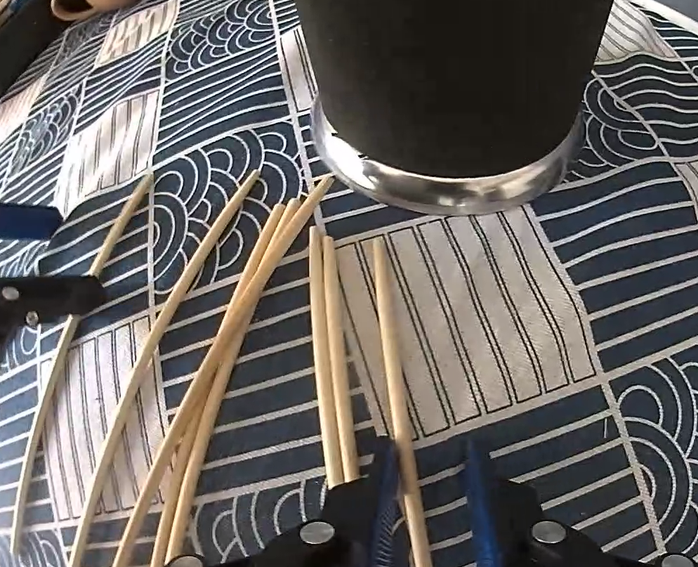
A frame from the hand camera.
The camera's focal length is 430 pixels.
Question: distance from camera to the holder near (x=453, y=19) in mm? Digits only.
Answer: 87

Question: Need depth of point (x=291, y=211) from the camera. [mm] Digits only.
Answer: 159

Question: Report the depth value at point (x=634, y=368). [mm] Digits only.
Answer: 116

Question: How far away does point (x=145, y=365) sit from the point where this was shot in mm? Digits only.
Answer: 149

Question: what is distance of point (x=105, y=342) to the camera
[mm] Digits only.
Answer: 158

Question: whether point (x=183, y=29) is farther from the viewer than point (x=529, y=315)
Return a boolean.
Answer: True

